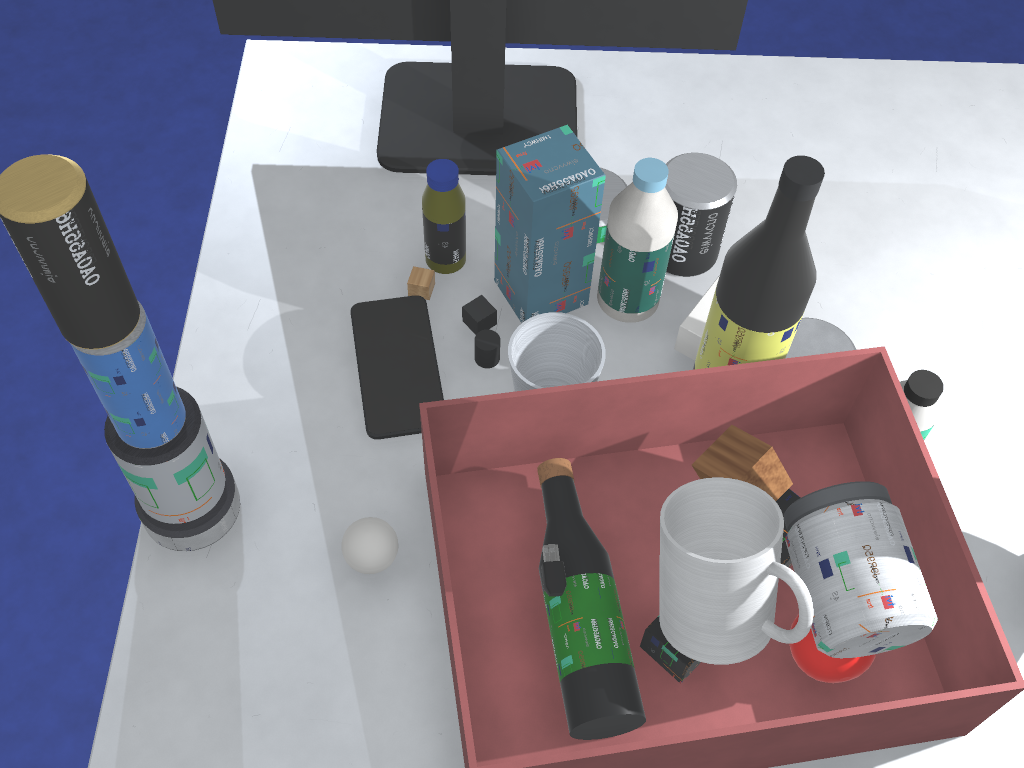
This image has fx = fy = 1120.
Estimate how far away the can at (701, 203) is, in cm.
113.9
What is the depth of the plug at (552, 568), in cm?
92.2
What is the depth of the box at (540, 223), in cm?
107.7
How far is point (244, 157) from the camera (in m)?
1.228
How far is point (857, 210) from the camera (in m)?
1.208
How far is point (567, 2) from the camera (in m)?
1.127
